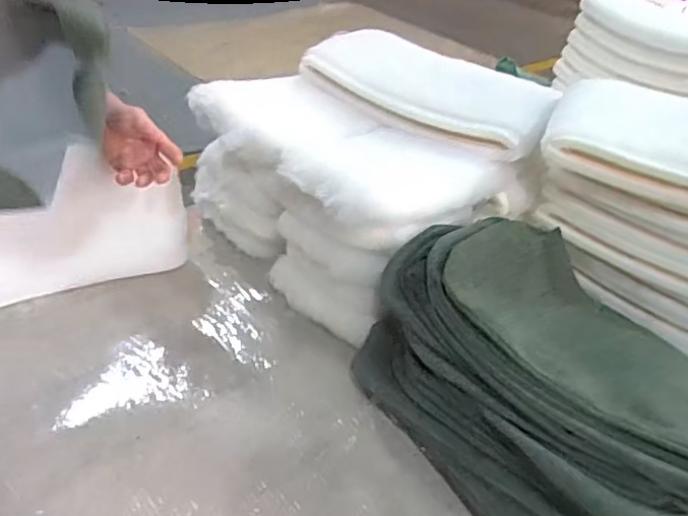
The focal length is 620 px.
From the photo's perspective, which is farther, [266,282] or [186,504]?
[266,282]

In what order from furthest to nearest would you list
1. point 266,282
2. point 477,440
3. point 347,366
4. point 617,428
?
point 266,282
point 347,366
point 477,440
point 617,428

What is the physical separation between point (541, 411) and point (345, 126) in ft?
1.934

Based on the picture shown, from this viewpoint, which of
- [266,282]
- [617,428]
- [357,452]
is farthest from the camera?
[266,282]

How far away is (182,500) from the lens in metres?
0.736

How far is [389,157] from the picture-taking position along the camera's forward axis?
981 mm

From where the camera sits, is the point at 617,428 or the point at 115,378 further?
the point at 115,378

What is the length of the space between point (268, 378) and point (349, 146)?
0.400 m

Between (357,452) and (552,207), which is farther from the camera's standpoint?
(552,207)

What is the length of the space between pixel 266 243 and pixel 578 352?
1.780ft

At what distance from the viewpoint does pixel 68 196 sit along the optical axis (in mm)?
926

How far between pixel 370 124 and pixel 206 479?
2.017 feet

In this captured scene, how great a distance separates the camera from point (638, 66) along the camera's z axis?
1.569 meters

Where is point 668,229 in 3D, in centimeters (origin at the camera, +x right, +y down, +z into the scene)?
(48.6, -4.3, 92.5)

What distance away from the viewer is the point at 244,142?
0.956 metres

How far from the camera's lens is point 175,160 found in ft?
2.872

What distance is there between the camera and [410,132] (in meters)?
1.014

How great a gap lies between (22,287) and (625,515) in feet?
2.837

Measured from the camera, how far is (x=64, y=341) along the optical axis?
900 millimetres

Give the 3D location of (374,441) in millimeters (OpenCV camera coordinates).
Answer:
(40, 240, 807)

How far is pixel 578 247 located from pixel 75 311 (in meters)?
0.802

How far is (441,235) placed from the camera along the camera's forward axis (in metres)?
0.829

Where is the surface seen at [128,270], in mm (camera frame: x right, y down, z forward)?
(-353, 21, 1013)
